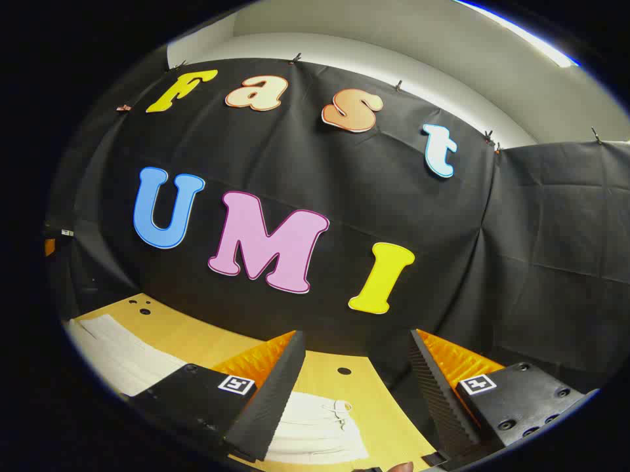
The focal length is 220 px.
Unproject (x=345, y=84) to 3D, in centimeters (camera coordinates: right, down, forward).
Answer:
(5.0, -44.1, 40.2)

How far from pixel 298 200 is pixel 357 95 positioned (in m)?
0.341

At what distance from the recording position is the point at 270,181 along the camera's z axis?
370mm

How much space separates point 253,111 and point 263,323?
502 mm

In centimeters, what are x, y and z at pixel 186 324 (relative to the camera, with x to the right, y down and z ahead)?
(-29.1, 20.8, 35.6)

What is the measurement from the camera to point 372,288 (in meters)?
0.387

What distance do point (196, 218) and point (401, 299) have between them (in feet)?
1.482

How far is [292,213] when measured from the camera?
0.369 metres

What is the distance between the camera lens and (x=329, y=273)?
1.252ft

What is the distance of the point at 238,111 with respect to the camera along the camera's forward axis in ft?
1.224

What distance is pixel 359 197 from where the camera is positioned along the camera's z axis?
15.10 inches

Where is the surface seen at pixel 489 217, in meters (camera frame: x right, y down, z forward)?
(0.450, -0.059, 0.409)

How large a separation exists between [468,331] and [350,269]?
37.2cm

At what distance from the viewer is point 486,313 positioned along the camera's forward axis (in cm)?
35.9

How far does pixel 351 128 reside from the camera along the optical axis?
1.284 ft

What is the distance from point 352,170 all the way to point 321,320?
33.8 cm

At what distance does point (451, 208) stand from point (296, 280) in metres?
0.385

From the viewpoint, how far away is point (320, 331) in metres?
0.391
